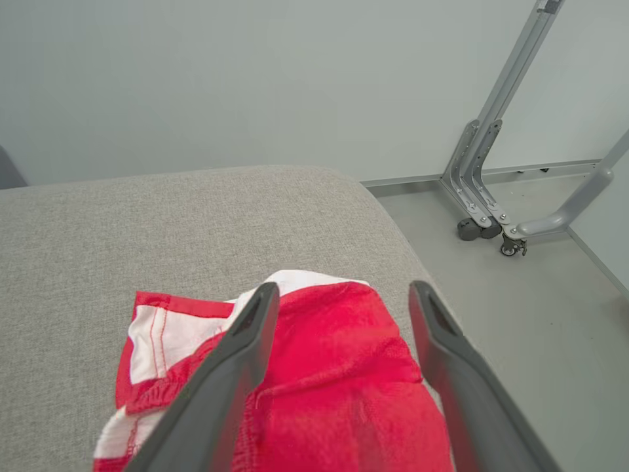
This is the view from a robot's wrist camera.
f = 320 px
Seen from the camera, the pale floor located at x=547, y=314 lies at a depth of 67 centimetres.
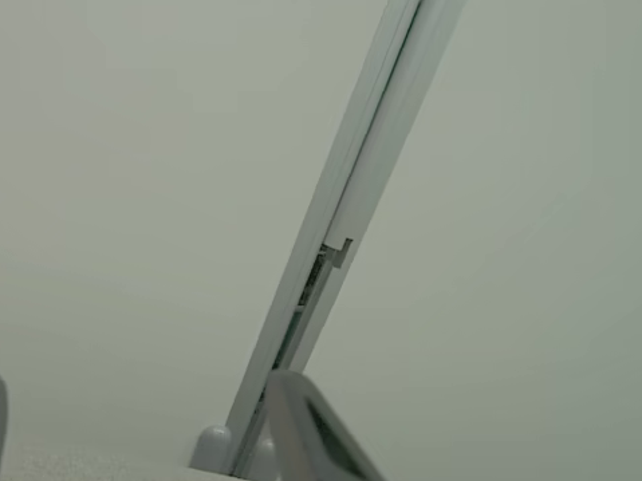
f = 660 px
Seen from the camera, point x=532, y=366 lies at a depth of 86 centimetres.
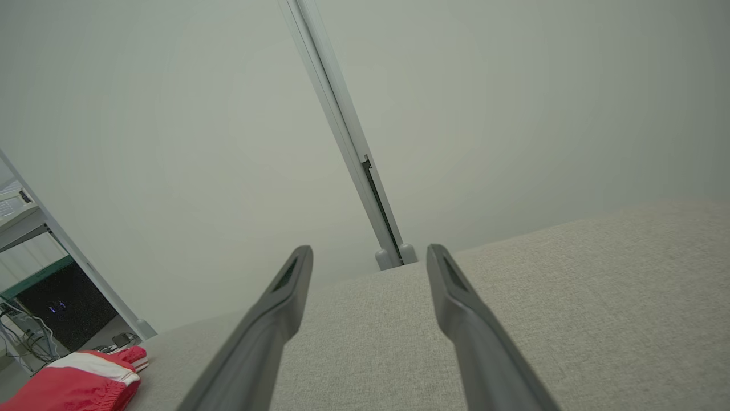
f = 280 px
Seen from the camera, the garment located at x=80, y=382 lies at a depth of 36 centimetres.
